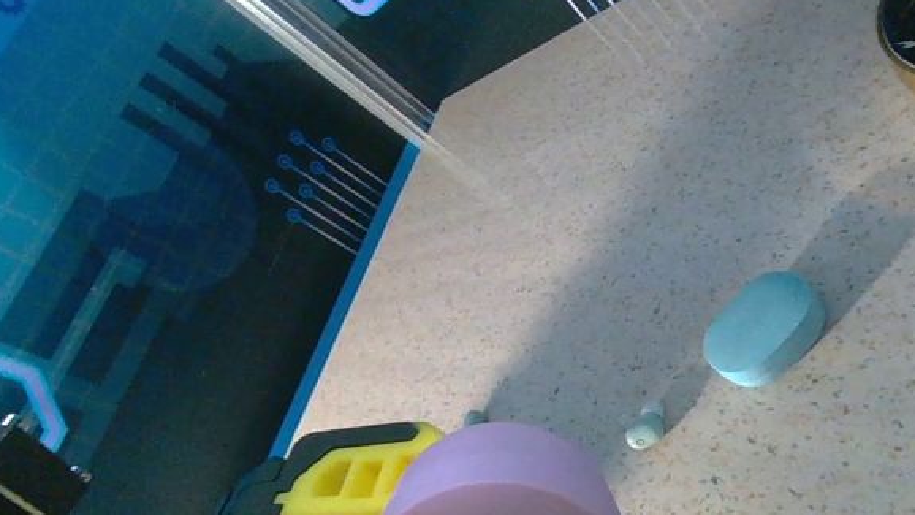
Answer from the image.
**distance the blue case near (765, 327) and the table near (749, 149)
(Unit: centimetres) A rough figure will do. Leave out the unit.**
15

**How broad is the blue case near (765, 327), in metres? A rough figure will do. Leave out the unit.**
0.04

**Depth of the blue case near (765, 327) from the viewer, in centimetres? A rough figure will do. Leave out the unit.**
29

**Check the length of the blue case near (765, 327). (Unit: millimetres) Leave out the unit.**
58

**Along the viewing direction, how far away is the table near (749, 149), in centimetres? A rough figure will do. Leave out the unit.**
39

